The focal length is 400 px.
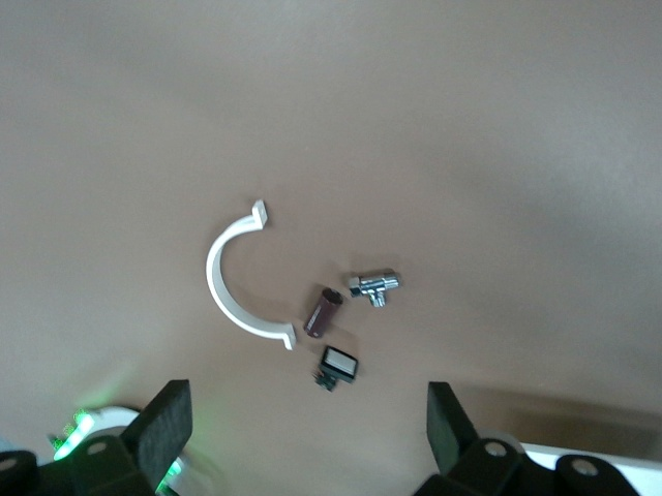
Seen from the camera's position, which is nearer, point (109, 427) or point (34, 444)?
point (109, 427)

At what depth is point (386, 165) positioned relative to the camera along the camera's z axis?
1.424 ft

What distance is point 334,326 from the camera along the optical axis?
532 mm

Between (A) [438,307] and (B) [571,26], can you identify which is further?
(A) [438,307]

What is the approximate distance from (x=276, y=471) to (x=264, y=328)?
30.5cm

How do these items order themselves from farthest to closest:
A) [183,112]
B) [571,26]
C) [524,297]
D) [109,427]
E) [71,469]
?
[109,427], [524,297], [183,112], [571,26], [71,469]

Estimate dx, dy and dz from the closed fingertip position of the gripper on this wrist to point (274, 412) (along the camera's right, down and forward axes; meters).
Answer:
(-0.082, 0.185, 0.452)

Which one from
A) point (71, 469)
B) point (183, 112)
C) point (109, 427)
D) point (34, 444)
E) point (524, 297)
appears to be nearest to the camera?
point (71, 469)

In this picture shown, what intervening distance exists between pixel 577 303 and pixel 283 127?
1.291 ft

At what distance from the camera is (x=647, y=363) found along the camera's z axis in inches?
19.15

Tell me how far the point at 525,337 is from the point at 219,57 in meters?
0.480

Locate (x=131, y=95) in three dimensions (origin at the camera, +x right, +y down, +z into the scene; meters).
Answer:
(-0.226, -0.175, 0.444)

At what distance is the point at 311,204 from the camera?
18.32 inches

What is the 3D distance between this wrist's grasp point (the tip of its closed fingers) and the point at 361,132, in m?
0.323

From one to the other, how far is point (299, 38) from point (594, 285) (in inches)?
16.53

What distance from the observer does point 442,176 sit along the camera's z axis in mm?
430

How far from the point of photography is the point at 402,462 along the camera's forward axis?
62.0 cm

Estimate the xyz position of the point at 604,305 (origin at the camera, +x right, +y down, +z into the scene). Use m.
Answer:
(0.315, 0.062, 0.463)

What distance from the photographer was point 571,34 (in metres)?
0.360

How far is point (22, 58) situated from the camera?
445mm

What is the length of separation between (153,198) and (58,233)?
161 mm

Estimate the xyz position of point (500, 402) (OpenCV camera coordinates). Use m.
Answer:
(0.226, 0.205, 0.544)

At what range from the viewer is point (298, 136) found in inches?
17.14

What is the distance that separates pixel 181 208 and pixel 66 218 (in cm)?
16.9

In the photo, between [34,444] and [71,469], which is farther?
[34,444]

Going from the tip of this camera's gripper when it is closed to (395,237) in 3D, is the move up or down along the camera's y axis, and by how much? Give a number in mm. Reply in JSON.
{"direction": "up", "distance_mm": 80}

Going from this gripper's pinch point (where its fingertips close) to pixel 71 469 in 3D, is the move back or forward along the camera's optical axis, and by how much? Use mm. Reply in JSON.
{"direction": "back", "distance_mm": 65}
